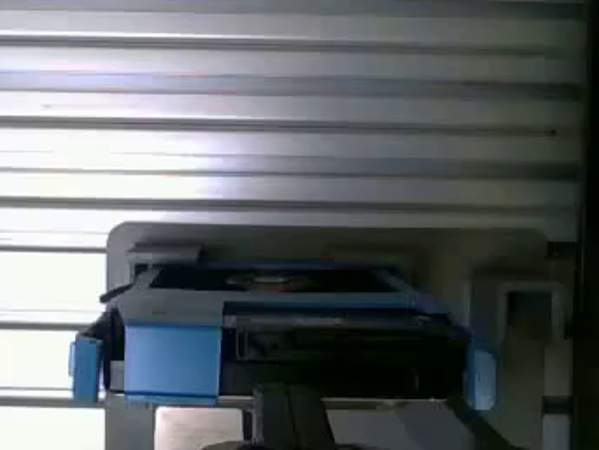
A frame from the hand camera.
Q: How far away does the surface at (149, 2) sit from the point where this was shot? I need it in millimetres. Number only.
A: 332
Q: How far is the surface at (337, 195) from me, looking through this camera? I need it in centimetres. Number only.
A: 34.3
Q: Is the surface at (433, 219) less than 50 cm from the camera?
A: yes
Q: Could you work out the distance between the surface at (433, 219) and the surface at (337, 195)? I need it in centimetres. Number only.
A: 4.9
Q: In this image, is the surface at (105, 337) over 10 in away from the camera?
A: no
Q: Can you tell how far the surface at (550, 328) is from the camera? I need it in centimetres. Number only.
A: 31.3
